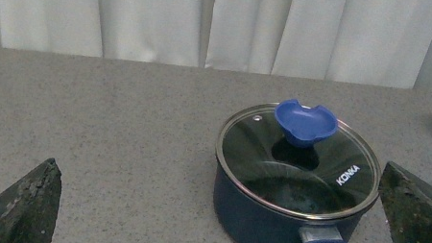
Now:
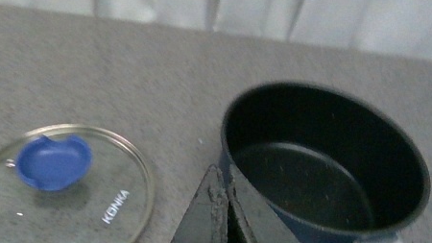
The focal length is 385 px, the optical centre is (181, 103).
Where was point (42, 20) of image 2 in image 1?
[58, 62]
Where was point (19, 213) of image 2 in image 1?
hidden
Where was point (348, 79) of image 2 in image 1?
[322, 105]
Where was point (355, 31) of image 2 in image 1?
[328, 64]
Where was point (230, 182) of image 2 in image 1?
on the gripper
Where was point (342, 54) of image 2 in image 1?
[317, 84]
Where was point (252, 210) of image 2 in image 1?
on the gripper
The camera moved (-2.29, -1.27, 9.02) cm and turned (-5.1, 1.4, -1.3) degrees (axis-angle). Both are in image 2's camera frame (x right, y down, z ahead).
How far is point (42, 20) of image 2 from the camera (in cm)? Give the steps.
In image 1: (58, 62)
Lens distortion: small
Corrected for the turn = (58, 62) rotated by (5.1, -1.4, 1.3) degrees = (47, 23)
Parallax in x = 47 - 42 = 5 px, too small to triangulate
Estimated depth ≈ 60.6 cm
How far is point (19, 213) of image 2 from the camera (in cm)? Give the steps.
In image 1: hidden, so can't triangulate
Estimated depth ≈ 33.8 cm
